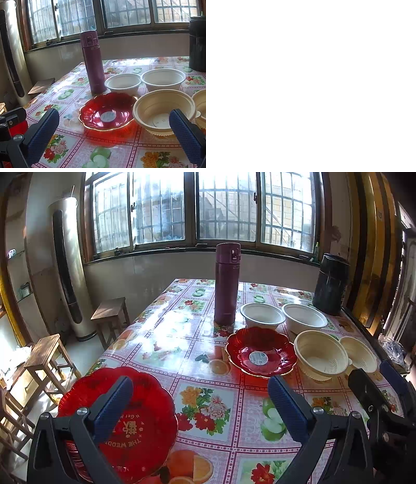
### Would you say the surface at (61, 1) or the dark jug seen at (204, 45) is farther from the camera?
surface at (61, 1)

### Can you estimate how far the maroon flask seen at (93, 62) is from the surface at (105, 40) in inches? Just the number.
42.0

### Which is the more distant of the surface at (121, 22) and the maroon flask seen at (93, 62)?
surface at (121, 22)

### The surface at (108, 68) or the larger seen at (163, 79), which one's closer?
larger seen at (163, 79)

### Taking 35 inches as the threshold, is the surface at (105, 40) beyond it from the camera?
Yes

